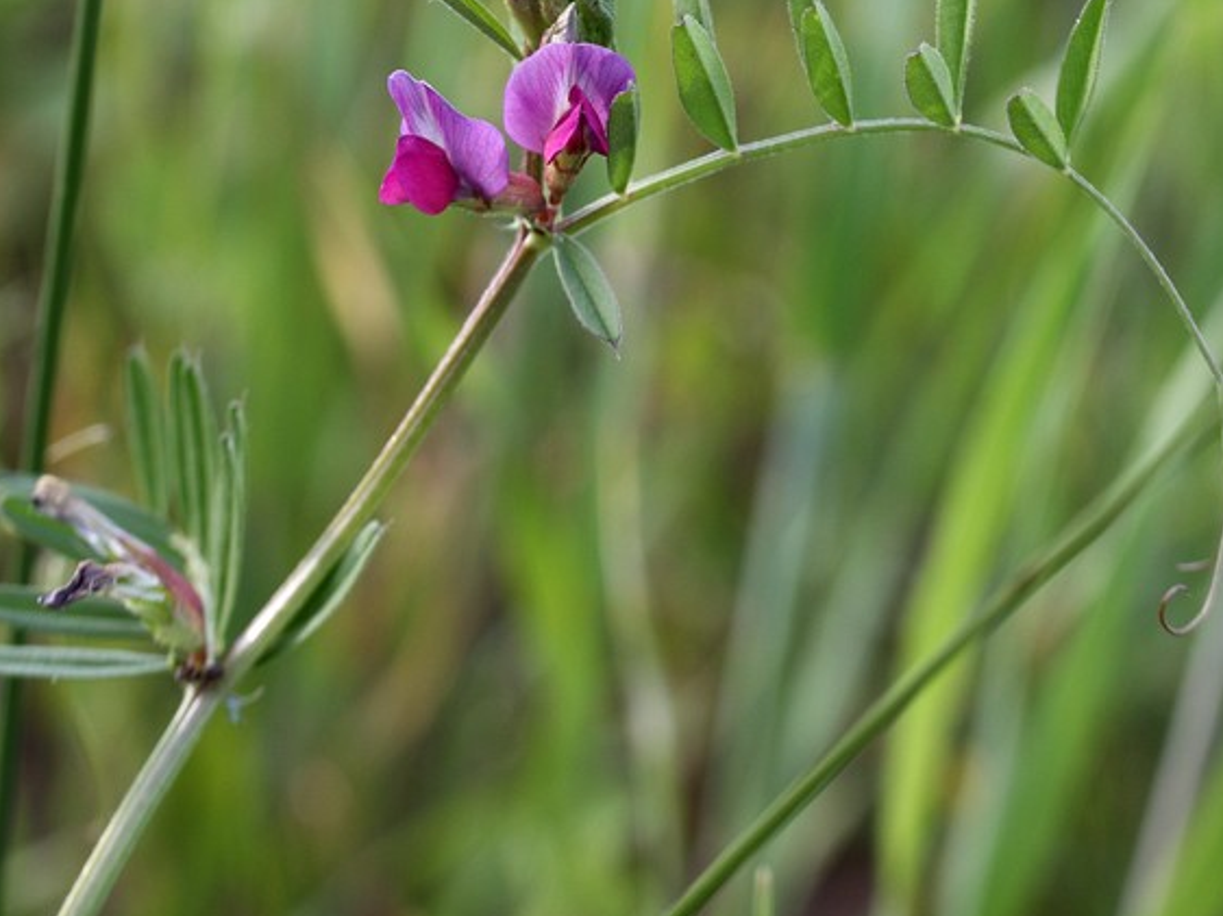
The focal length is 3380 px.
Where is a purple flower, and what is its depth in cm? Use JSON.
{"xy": [440, 151], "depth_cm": 28.7}
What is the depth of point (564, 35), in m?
0.28
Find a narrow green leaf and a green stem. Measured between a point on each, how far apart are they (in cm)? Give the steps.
Narrow green leaf: at (229, 523), depth ~ 31.6 cm
Green stem: at (801, 797), depth ~ 31.6 cm
Gap across the image ~ 5.9 cm
Depth gap = 31.6 - 31.6 = 0.0 cm
Straight-line distance = sqrt(gap across the image**2 + depth gap**2) = sqrt(5.9**2 + 0.0**2) = 5.9 cm
